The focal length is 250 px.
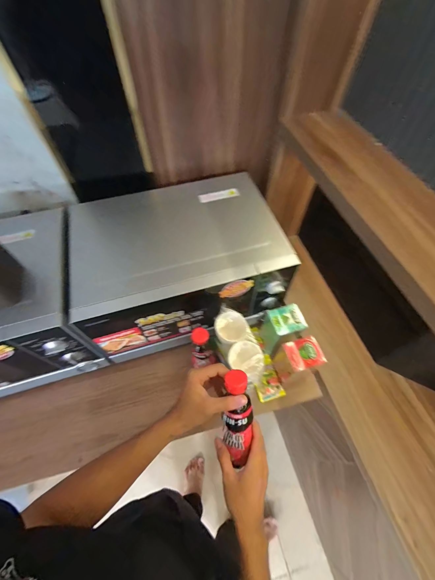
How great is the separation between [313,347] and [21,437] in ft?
2.415

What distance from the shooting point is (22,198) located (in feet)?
1.947

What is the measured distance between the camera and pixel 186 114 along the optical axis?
1.895 ft

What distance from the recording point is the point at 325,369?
0.718m

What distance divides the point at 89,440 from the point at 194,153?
771 millimetres

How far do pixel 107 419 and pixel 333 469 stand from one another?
0.681 meters

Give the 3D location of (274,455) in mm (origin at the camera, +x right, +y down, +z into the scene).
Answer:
(291, 842, 1297)

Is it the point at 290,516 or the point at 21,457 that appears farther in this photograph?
the point at 290,516

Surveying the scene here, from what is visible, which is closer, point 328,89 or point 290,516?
point 328,89

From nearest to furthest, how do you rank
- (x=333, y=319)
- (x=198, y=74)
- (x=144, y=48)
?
(x=144, y=48) < (x=198, y=74) < (x=333, y=319)

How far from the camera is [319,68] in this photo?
507 mm

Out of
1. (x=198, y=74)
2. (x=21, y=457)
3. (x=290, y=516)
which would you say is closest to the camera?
(x=198, y=74)

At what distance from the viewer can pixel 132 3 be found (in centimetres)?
41.7

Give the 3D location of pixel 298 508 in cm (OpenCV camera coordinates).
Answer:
(37.2, 100.5, 117.3)

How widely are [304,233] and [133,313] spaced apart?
26.48 inches

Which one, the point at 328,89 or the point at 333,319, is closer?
the point at 328,89

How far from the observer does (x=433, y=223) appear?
41.9cm

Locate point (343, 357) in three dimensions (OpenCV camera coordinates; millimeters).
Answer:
(357, 192, 723)

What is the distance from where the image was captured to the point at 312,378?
2.258ft

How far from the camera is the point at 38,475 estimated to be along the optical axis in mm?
589

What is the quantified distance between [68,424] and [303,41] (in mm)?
973

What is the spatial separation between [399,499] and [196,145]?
96.7 cm

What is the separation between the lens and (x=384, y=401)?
0.662 meters
